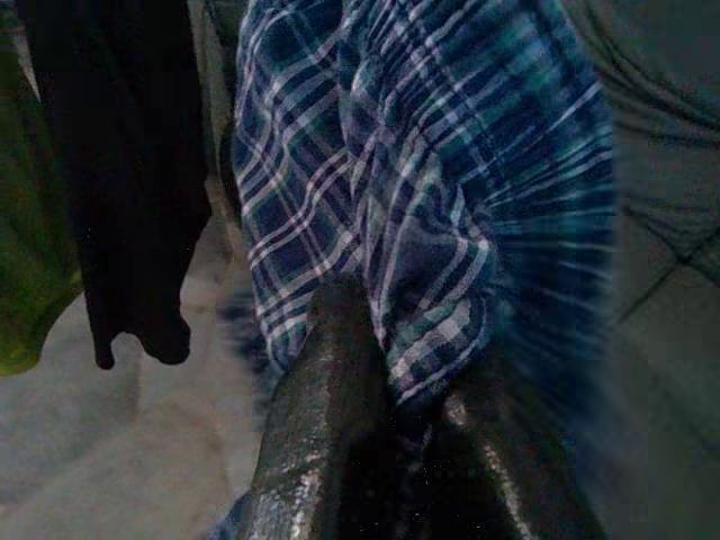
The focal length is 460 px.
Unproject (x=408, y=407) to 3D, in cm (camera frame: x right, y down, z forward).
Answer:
(0.6, 1.9, 6.3)

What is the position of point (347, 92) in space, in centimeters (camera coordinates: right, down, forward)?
(-0.3, -3.5, 9.0)

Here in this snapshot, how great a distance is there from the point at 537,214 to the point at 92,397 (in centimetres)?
90.2

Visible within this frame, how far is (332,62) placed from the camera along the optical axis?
0.112 m

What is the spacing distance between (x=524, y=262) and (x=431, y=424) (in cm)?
4.5

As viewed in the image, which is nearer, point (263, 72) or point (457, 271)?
point (457, 271)

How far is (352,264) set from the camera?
10.7 cm

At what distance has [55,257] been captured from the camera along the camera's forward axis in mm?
535

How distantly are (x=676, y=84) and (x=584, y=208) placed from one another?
0.775m

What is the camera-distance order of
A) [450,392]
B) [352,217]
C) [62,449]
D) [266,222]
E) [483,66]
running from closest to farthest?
1. [450,392]
2. [483,66]
3. [352,217]
4. [266,222]
5. [62,449]

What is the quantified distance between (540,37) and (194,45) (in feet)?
2.090

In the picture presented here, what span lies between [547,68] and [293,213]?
0.071 meters

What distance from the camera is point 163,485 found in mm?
729

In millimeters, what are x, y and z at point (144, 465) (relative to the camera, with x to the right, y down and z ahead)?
(-361, 324, 742)

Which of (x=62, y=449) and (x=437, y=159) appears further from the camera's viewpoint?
(x=62, y=449)

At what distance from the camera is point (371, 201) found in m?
0.078

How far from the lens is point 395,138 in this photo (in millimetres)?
82

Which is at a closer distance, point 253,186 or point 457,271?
point 457,271

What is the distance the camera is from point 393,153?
8.1 centimetres

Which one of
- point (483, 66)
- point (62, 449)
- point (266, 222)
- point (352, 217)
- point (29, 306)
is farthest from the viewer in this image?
point (62, 449)

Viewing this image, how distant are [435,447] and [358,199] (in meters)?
0.046

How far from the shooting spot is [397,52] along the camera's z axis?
83 millimetres

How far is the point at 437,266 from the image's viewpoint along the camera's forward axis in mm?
66
